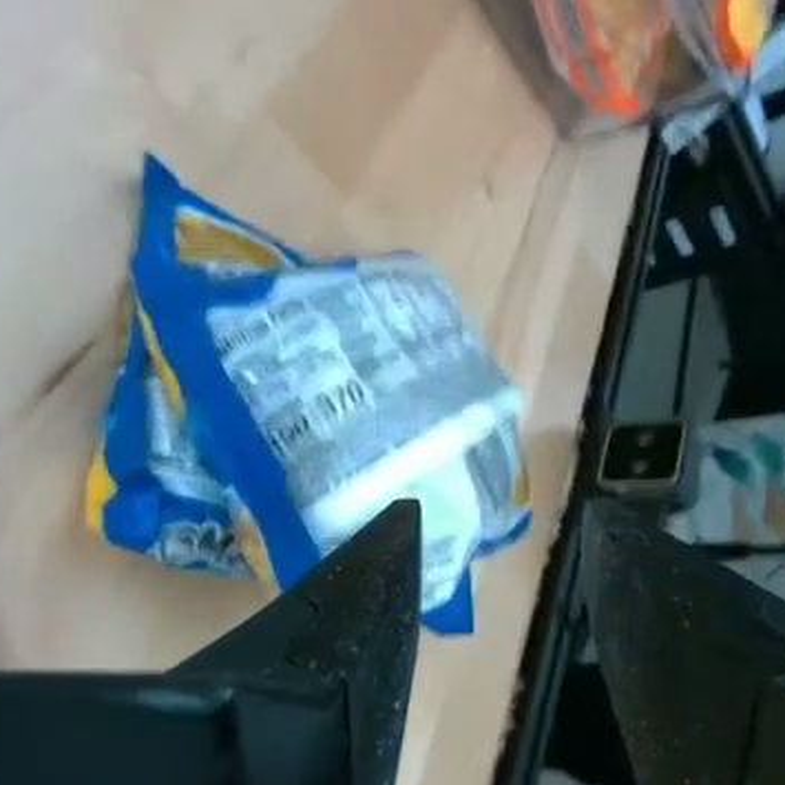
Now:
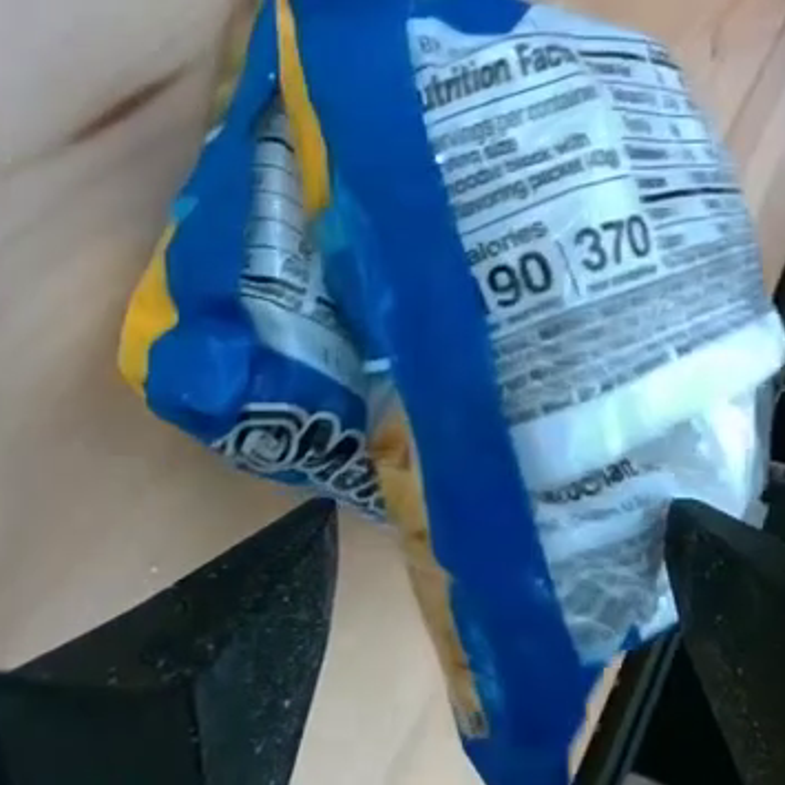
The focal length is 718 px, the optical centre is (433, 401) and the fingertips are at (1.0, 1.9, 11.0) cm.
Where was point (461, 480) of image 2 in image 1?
[284, 545]
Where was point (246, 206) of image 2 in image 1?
[144, 416]
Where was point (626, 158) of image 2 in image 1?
[341, 351]
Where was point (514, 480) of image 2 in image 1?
[309, 540]
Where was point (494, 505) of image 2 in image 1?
[304, 556]
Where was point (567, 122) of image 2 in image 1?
[304, 341]
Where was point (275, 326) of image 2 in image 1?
[171, 481]
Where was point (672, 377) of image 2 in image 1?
[392, 461]
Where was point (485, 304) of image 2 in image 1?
[277, 447]
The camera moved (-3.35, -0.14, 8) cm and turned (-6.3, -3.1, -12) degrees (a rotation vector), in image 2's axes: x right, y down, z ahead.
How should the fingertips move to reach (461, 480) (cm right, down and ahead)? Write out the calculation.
Same point in image 1: (284, 545)
Lens distortion: small
With the camera's turn undone = (284, 545) rotated by (6.3, 3.1, 12) degrees = (308, 435)
Disparity in x = 308 - 461 = -153 px
Pixels from centre = 308 - 433 = -125 px
Depth = (focal length * move right - pixels from centre * move ahead) / disparity = (718 * (-3.35) - (-125) * 8) / (-153) = (-2405.3 - (-1000)) / (-153) = -1405.3 / (-153) = 9.2 cm
Right of the camera = (x - centre x) * depth / focal length = (461 - 433) * 9.2 / 718 = 0.4 cm
Down from the camera = (y - centre y) * depth / focal length = (480 - 401) * 9.2 / 718 = 1.0 cm
Offset = (right, down, depth) - fingertips = (0.4, 1.0, 9.2) - (1.0, 1.9, 11.0) = (-0.6, -0.9, -1.8) cm
Would the fingertips close on that exact spot? maybe
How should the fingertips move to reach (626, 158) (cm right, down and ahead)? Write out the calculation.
Same point in image 1: (341, 351)
Lens distortion: small
With the camera's turn undone = (341, 351) rotated by (6.3, 3.1, 12) degrees = (400, 257)
Disparity in x = 400 - 626 = -226 px
Pixels from centre = 400 - 433 = -33 px
Depth = (focal length * move right - pixels from centre * move ahead) / disparity = (718 * (-3.35) - (-33) * 8) / (-226) = (-2405.3 - (-264)) / (-226) = -2141.3 / (-226) = 9.5 cm
Right of the camera = (x - centre x) * depth / focal length = (626 - 433) * 9.5 / 718 = 2.6 cm
Down from the camera = (y - centre y) * depth / focal length = (158 - 401) * 9.5 / 718 = -3.2 cm
Offset = (right, down, depth) - fingertips = (2.6, -3.2, 9.5) - (1.0, 1.9, 11.0) = (1.6, -5.1, -1.5) cm
Would the fingertips close on that exact spot? no
